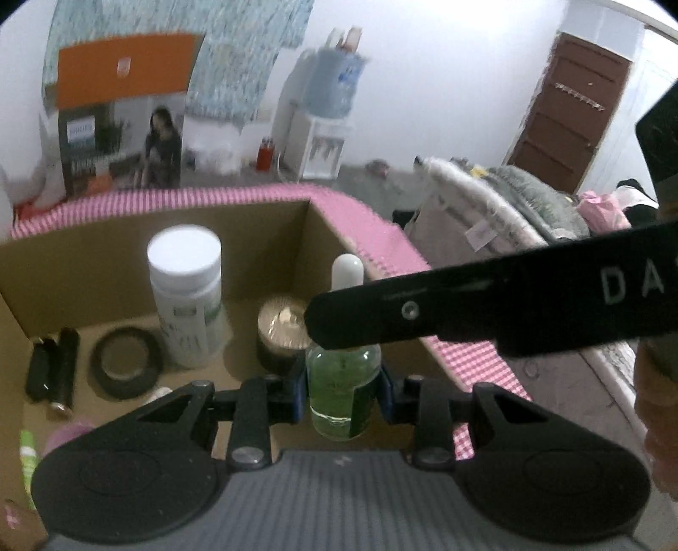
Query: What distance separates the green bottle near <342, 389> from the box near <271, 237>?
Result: Approximately 171 mm.
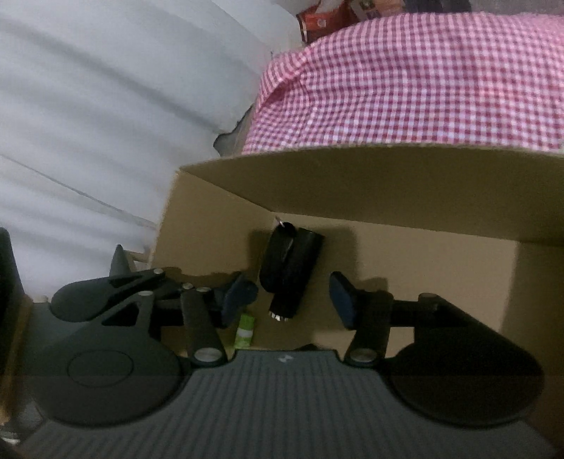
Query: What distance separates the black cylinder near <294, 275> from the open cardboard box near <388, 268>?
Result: Approximately 75 mm.
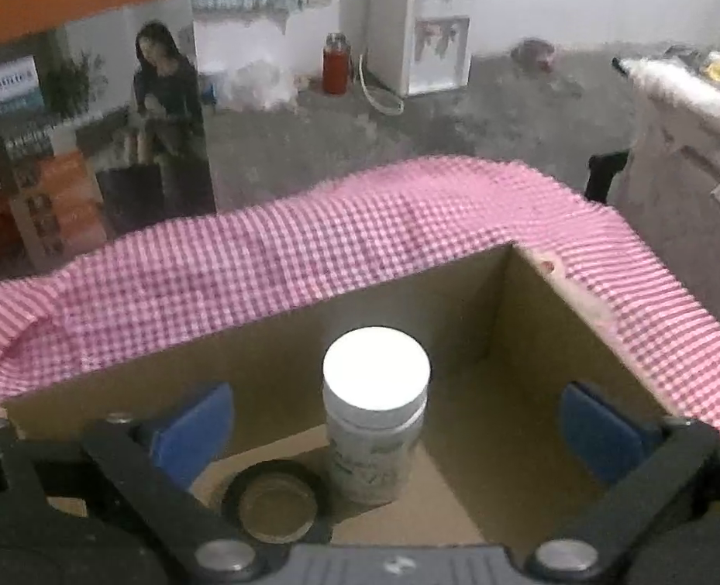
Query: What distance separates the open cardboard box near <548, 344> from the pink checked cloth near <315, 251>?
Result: Approximately 219 mm.
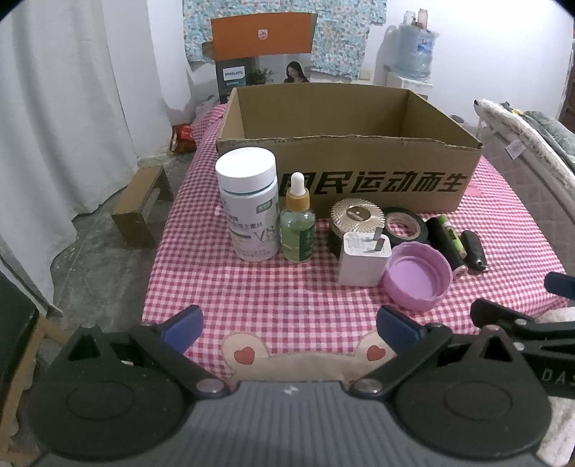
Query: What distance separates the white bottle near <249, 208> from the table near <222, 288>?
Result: Approximately 85 mm.
